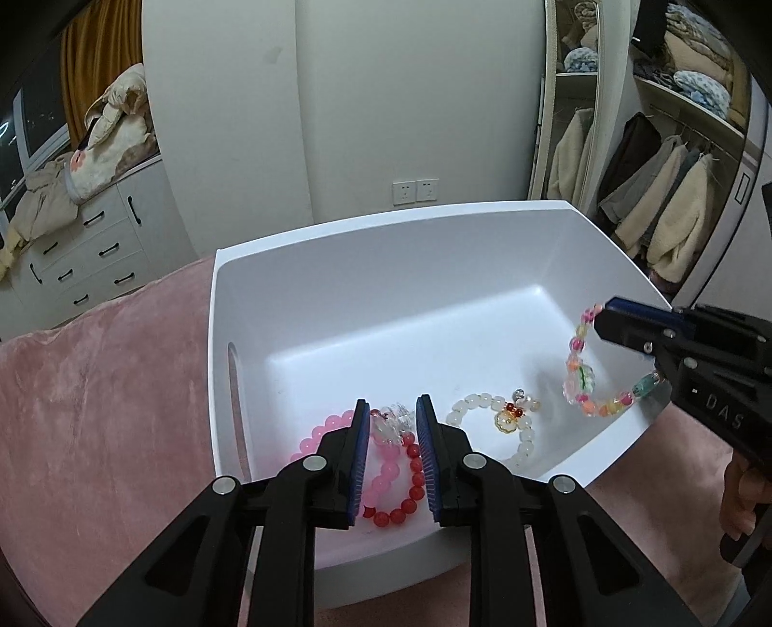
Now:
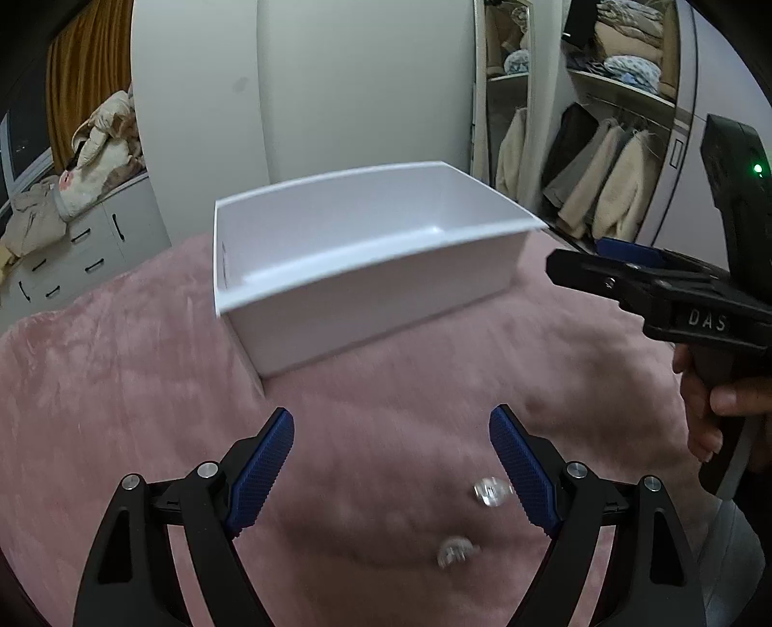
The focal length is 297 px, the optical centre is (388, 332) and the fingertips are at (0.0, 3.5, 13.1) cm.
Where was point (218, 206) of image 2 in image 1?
[218, 265]
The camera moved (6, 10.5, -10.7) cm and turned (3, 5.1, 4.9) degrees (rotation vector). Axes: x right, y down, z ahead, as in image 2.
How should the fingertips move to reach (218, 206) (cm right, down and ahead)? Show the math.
Match in image 1: (218, 265)
Lens distortion: too large to triangulate
Depth by eye ~ 24.6 cm
Right of the camera ~ -17.2 cm
Down from the camera ~ -12.8 cm
From the fingertips = (right, down, depth) - fingertips = (-17.2, -12.8, 24.6) - (0.0, 3.5, 13.1) = (-17.2, -16.3, 11.5) cm
If I closed now, would that point be between the fingertips? no
